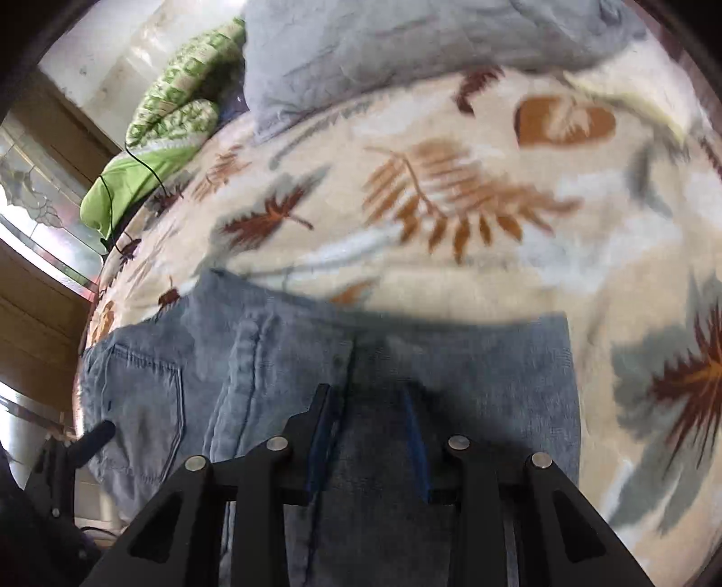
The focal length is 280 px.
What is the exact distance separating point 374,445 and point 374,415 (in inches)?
0.54

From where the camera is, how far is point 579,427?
3.24 inches

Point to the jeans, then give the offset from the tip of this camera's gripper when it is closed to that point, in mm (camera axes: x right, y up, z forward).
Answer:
[451, 375], offset (37, 11, -12)

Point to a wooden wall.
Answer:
(41, 316)

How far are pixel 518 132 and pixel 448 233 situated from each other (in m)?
0.14

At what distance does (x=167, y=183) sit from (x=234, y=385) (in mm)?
552

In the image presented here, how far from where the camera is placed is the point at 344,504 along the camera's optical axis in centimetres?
10.2

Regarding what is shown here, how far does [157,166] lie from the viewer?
0.38m

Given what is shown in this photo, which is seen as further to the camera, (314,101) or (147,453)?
(314,101)

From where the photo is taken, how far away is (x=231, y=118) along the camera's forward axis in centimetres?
43.4

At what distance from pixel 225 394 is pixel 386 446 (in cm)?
10.0

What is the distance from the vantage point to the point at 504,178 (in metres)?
0.16

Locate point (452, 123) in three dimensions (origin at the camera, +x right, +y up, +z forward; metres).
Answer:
(0.081, 0.183, 0.205)

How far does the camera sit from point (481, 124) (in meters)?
0.19

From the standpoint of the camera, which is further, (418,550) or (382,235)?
(382,235)

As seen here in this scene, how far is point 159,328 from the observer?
19.3cm

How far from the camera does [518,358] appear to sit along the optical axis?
0.359 feet

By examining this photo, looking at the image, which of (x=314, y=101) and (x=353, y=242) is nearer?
(x=353, y=242)

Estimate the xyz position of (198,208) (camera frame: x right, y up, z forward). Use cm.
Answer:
(-24.1, 15.8, 32.4)
